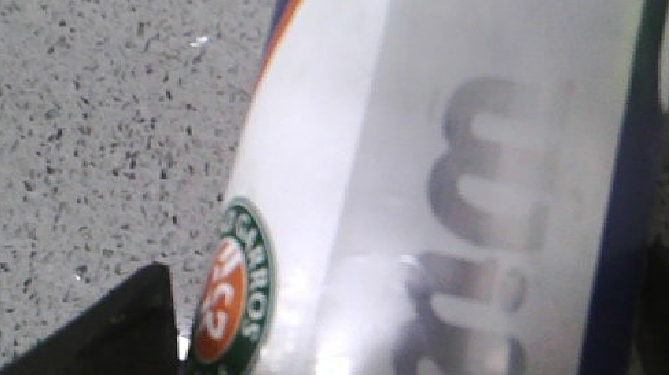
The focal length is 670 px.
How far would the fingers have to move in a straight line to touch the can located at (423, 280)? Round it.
3 cm
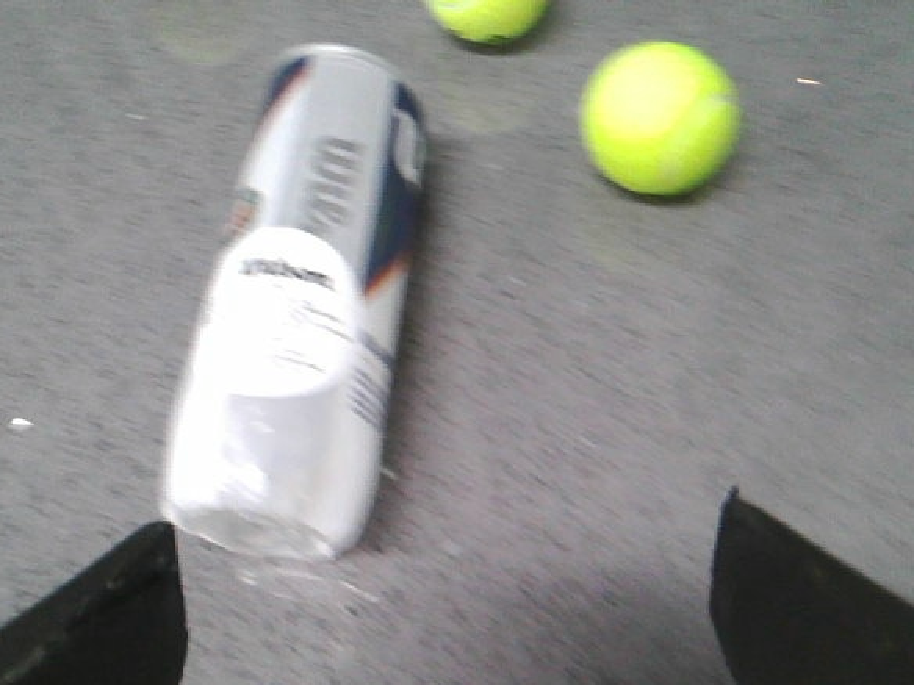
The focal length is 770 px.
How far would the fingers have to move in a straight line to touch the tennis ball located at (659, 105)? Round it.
28 cm
